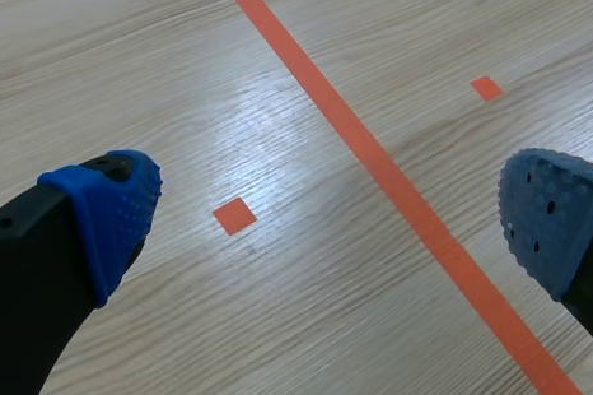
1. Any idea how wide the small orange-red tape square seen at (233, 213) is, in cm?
2 centimetres
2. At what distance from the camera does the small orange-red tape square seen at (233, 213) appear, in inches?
12 inches
